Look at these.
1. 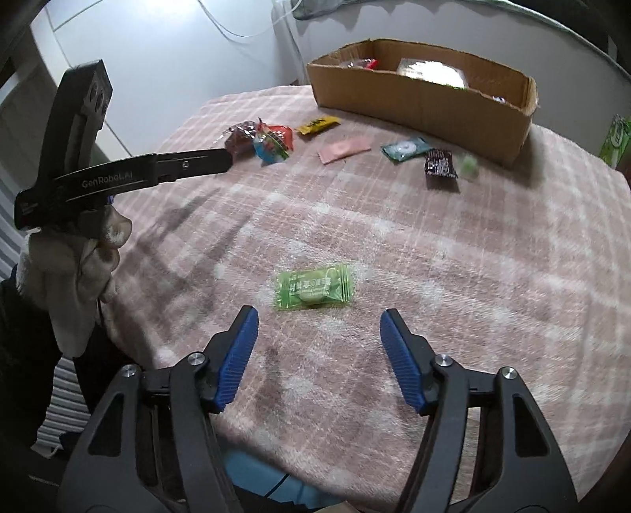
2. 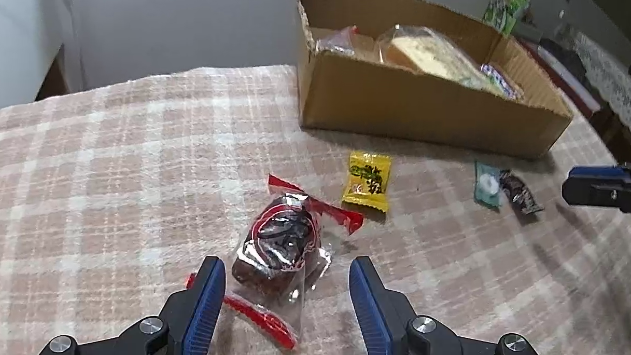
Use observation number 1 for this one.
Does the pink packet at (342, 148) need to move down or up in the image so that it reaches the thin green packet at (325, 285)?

down

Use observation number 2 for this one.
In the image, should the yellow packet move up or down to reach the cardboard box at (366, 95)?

up

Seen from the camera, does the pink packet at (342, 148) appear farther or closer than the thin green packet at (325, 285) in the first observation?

farther

